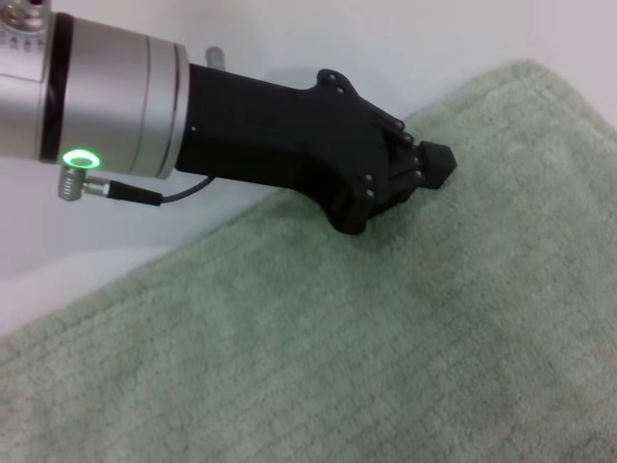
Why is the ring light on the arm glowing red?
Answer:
It's not red, it's glowing green.
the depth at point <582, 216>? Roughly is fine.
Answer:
11 inches
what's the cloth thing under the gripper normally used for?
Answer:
Drying things off
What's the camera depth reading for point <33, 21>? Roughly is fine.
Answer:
8 inches
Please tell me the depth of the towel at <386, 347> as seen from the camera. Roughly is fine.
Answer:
11 inches
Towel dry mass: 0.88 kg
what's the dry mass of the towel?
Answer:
0.88 kg
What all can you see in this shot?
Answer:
A silver and black robot arm with a gripper, a cable, and a green towel on a white surface.
